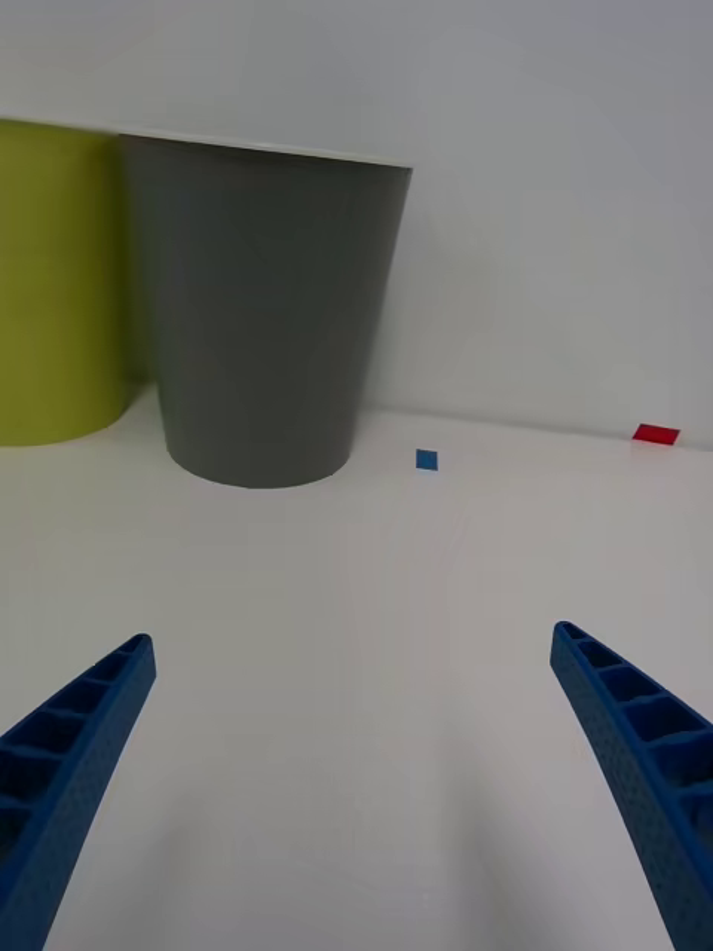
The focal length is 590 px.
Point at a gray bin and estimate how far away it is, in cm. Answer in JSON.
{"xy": [263, 308], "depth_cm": 37.3}
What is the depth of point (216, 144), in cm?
31.4
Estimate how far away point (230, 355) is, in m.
0.391
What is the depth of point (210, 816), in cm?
22.4
